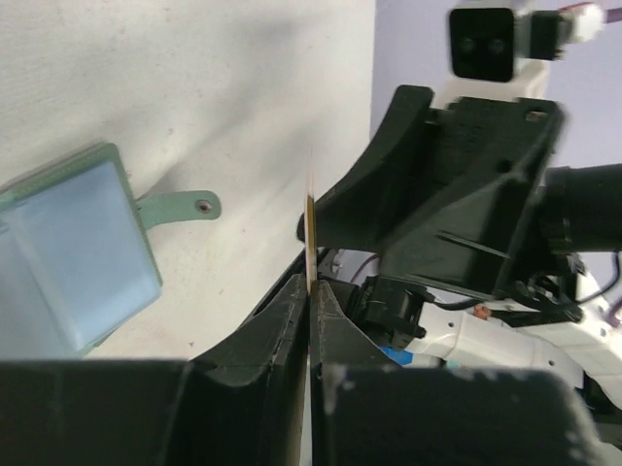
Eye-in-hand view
In this image, the depth of point 253,363 is roughly 75 mm.
Comparing point 416,349 with point 444,46, the object at greater depth is point 444,46.
Along the camera's viewing axis, point 385,126 is 238 mm out.
Comparing point 147,102 and point 339,328, the smaller distance from the camera belongs to point 339,328.
In the real scene, point 147,102 and point 385,126 are separated by 141 mm, point to point.
The picture puts point 581,311 at a depth of 330 mm.
